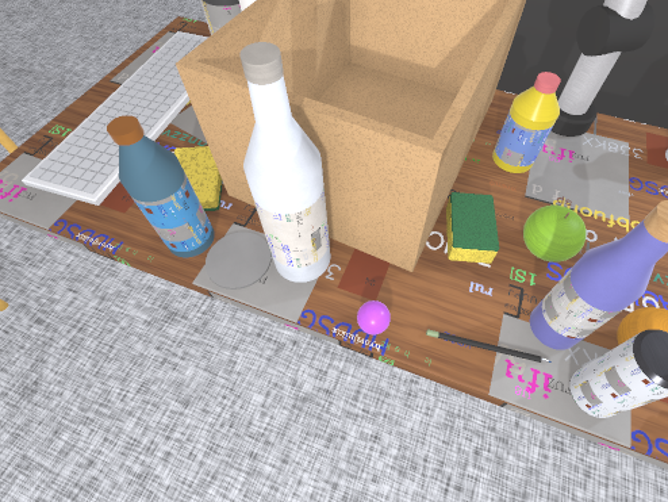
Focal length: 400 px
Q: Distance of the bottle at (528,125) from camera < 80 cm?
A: yes
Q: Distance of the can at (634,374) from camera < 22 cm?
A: no
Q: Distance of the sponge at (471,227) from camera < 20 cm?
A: no
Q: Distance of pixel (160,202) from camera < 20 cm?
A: no
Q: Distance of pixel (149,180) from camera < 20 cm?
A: no
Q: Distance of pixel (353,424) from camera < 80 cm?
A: no
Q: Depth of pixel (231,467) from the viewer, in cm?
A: ~103.9 cm
